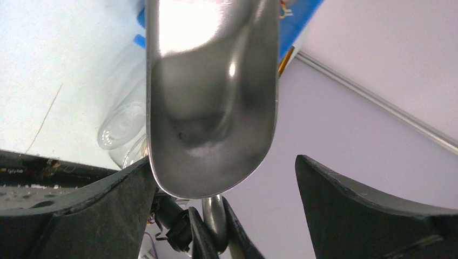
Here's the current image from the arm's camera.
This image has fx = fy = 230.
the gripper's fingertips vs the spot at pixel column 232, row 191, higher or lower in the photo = higher
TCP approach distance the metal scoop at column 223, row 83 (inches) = 2
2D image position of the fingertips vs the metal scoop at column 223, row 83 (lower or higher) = lower
